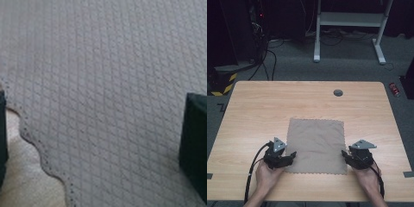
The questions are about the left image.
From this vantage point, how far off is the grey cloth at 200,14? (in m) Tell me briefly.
Maybe 0.146 m.
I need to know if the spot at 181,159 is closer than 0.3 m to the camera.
Yep.
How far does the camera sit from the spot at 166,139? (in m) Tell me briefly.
0.114 m.
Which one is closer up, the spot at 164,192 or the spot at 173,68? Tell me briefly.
The spot at 164,192 is closer to the camera.
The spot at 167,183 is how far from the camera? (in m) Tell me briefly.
That's 0.107 m.
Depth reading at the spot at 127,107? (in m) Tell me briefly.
Approximately 0.119 m.
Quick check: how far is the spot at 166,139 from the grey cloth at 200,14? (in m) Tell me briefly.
approx 0.061 m
